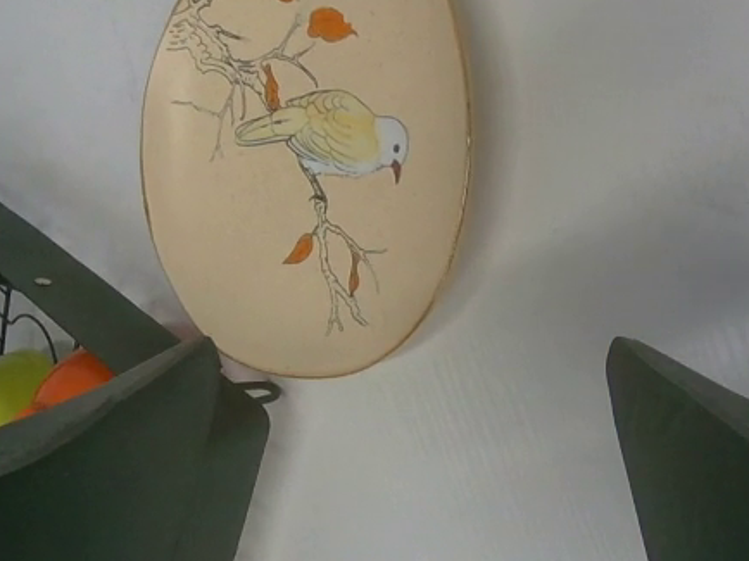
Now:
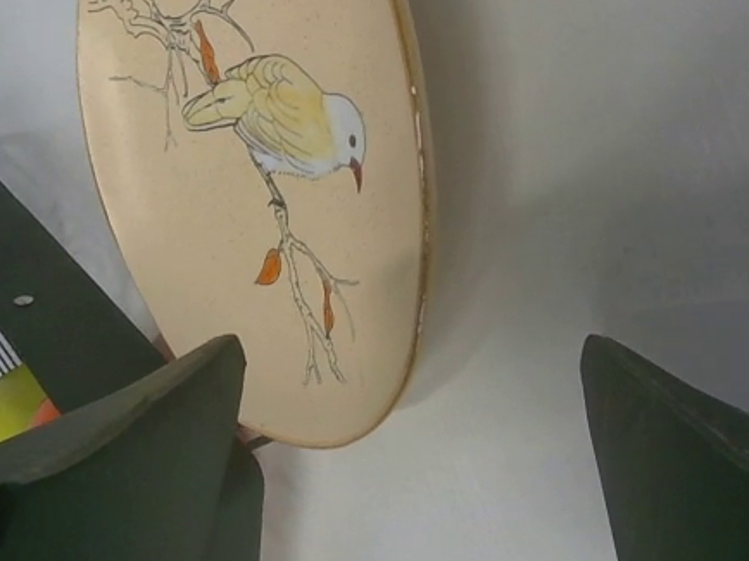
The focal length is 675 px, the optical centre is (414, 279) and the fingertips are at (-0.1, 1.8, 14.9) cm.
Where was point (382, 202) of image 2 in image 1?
[418, 190]
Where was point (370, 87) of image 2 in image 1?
[418, 112]
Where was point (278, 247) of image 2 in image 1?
[312, 232]
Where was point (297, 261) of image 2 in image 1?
[329, 241]
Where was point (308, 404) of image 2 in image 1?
[325, 347]
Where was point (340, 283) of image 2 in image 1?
[369, 253]
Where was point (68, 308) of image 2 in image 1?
[82, 291]
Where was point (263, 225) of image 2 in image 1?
[300, 215]
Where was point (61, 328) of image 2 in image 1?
[81, 305]
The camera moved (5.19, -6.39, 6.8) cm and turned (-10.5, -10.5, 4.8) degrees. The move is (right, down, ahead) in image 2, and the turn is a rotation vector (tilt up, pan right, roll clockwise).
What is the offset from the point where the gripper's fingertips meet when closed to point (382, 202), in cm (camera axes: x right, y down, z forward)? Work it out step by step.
Match in image 1: (418, 190)
Lens distortion: small
Corrected for the turn = (418, 190) rotated by (10.5, 10.5, -4.8) degrees = (533, 51)
Disparity in x = 533 − 382 = 151 px
Pixels from centre = 533 − 414 = 119 px
Depth = (focal length × move right − pixels from centre × move ahead) / disparity = (675 × 5.19 − 119 × 6.8) / 151 = (3503.25 − 809.2) / 151 = 2694.05 / 151 = 17.8 cm
Right of the camera = (x − centre x) × depth / focal length = (382 − 414) × 17.8 / 675 = -0.8 cm
Down from the camera = (y − centre y) × depth / focal length = (202 − 279) × 17.8 / 675 = -2.0 cm
From the fingertips = (right, down, depth) − fingertips = (-0.8, -2.0, 17.8) − (-0.1, 1.8, 14.9) = (-0.7, -3.8, 2.9) cm
If I closed now, would that point be between the fingertips? no
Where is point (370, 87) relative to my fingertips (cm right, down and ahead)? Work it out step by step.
Match in image 1: (418, 112)
Lens distortion: small
Corrected for the turn = (418, 112) rotated by (10.5, 10.5, -4.8) degrees = (527, -37)
Disparity in x = 527 − 370 = 157 px
Pixels from centre = 527 − 414 = 113 px
Depth = (focal length × move right − pixels from centre × move ahead) / disparity = (675 × 5.19 − 113 × 6.8) / 157 = (3503.25 − 768.4) / 157 = 2734.85 / 157 = 17.4 cm
Right of the camera = (x − centre x) × depth / focal length = (370 − 414) × 17.4 / 675 = -1.1 cm
Down from the camera = (y − centre y) × depth / focal length = (87 − 279) × 17.4 / 675 = -4.9 cm
From the fingertips = (right, down, depth) − fingertips = (-1.1, -4.9, 17.4) − (-0.1, 1.8, 14.9) = (-1.0, -6.7, 2.5) cm
If I closed now, would that point be between the fingertips? no
